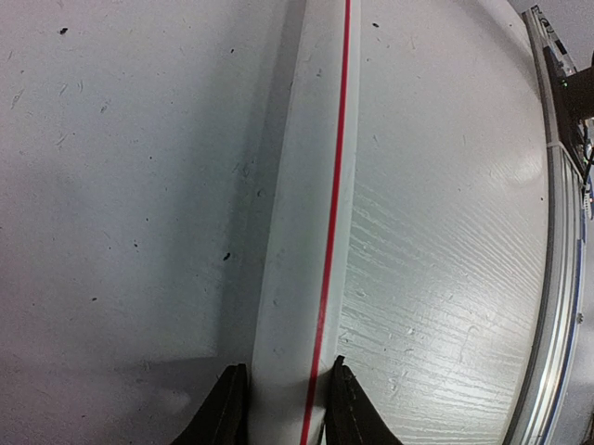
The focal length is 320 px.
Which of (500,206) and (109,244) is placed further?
(500,206)

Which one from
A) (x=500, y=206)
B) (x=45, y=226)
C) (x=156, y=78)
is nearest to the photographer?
(x=45, y=226)

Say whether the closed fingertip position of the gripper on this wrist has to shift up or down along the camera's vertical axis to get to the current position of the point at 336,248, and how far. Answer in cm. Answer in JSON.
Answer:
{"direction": "up", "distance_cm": 4.1}

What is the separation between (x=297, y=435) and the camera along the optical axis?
0.262 feet

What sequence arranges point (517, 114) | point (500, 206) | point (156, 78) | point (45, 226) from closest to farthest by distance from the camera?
point (45, 226), point (156, 78), point (500, 206), point (517, 114)

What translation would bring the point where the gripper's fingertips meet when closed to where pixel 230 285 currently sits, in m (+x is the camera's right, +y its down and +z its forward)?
(-0.019, -0.030, 0.005)

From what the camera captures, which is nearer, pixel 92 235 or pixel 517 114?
pixel 92 235

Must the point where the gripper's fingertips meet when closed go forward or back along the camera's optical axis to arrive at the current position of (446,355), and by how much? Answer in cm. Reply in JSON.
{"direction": "forward", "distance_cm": 4.4}

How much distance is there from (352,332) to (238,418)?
5.8cm

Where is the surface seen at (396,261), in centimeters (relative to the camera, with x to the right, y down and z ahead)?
(4.6, 1.9, 13.0)

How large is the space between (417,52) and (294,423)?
0.200 metres

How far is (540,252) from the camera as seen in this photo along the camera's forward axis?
0.209 metres

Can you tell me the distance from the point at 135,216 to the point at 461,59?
236 millimetres

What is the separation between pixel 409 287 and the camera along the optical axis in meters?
0.131

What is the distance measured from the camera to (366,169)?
13.0 centimetres

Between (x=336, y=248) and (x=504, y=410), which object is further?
(x=504, y=410)

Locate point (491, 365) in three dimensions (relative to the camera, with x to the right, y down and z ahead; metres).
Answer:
(0.129, 0.095, 0.157)

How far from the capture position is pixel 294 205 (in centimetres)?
10.0

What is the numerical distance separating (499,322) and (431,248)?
89mm

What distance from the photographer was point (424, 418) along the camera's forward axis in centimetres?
12.7

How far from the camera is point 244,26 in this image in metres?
0.116

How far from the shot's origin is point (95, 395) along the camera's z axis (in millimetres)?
74

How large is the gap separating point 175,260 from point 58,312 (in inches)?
1.63

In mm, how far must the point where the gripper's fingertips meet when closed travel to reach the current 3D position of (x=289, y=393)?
10

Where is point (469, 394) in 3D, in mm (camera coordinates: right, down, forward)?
(106, 104, 145)

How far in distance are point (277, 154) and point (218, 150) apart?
22 mm

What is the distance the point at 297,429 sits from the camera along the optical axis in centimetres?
8.0
